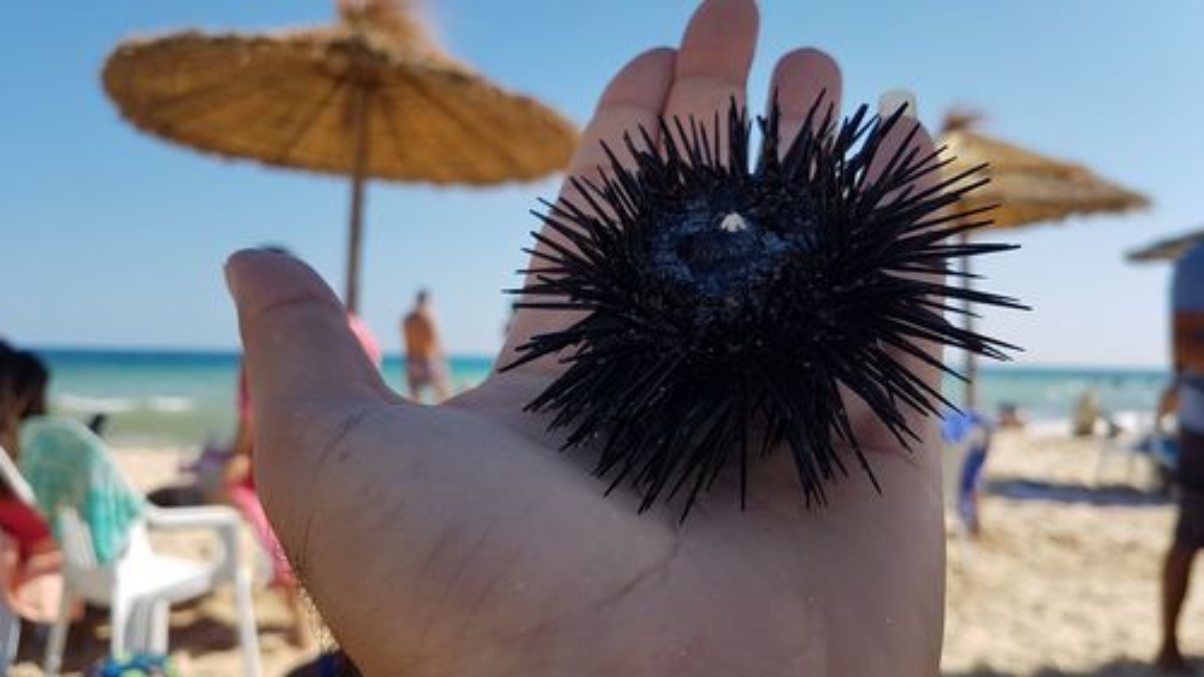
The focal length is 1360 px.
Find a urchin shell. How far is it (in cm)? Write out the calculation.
Location: (747, 299)
Edge pixels: (506, 367), (978, 218)
Apparent size = sqrt((978 - 506)^2 + (367 - 218)^2) = 495 px
Actual size ≈ 9.5 cm
Depth = focal length * actual size / apparent size = 1360 * 9.5 / 495 = 26.1 cm
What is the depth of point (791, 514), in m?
0.261
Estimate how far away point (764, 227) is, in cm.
26.0
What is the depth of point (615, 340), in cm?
26.2
